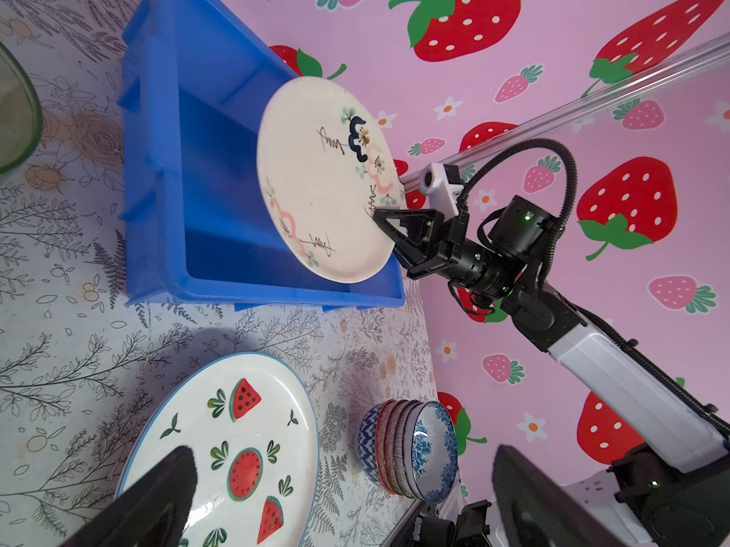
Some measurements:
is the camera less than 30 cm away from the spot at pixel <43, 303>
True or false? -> true
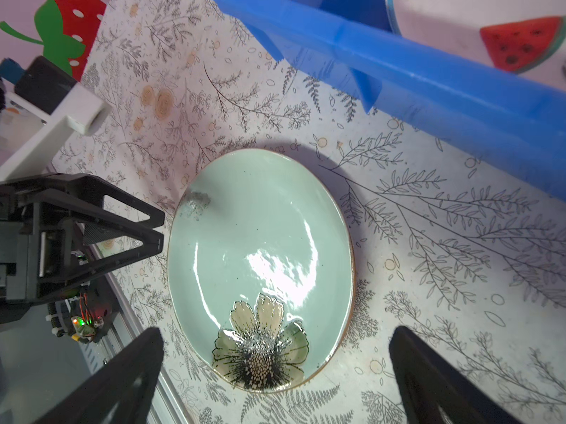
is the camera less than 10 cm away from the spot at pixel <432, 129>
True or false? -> false
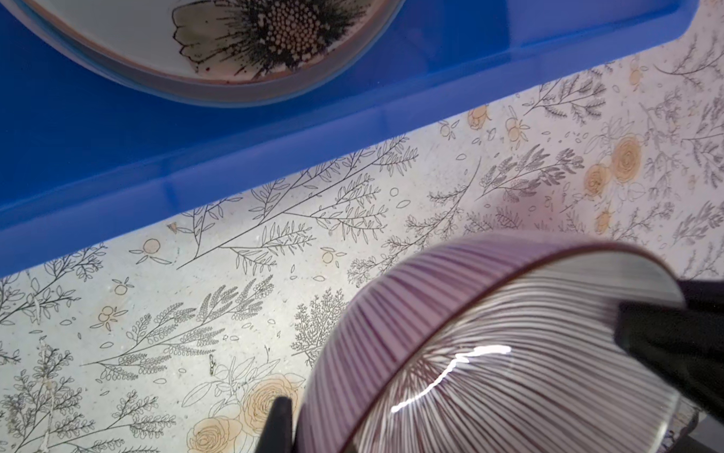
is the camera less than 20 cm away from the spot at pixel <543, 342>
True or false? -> true
